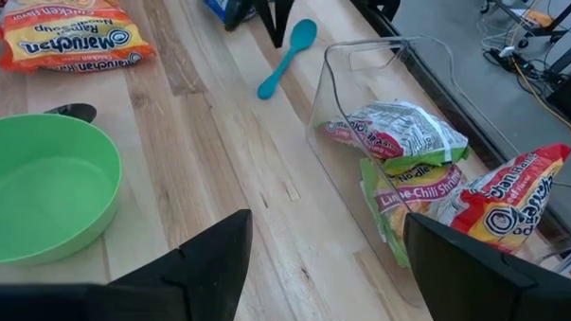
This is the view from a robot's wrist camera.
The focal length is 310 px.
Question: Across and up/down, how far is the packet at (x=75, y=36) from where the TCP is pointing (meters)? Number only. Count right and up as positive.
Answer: -0.242, 0.077

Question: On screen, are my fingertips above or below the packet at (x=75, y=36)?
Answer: below

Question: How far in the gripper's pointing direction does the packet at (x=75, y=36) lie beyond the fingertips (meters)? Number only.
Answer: 0.245

